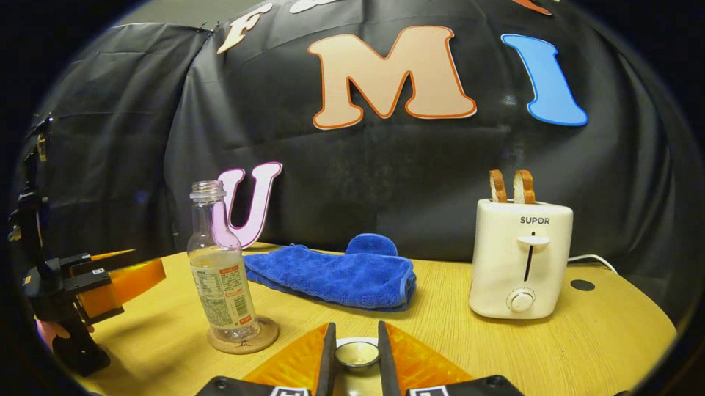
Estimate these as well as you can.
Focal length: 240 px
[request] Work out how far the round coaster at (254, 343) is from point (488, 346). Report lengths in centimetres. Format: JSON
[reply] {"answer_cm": 27}
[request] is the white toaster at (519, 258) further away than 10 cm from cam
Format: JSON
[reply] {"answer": true}
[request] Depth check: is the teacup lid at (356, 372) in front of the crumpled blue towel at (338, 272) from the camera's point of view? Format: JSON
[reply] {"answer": true}
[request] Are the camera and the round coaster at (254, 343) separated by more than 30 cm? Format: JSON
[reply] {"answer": false}
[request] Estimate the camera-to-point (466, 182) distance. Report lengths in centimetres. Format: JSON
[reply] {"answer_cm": 47}
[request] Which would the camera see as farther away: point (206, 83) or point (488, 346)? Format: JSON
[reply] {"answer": "point (206, 83)"}
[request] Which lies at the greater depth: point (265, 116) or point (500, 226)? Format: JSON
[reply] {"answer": "point (265, 116)"}
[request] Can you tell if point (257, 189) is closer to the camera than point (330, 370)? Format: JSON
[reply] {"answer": false}
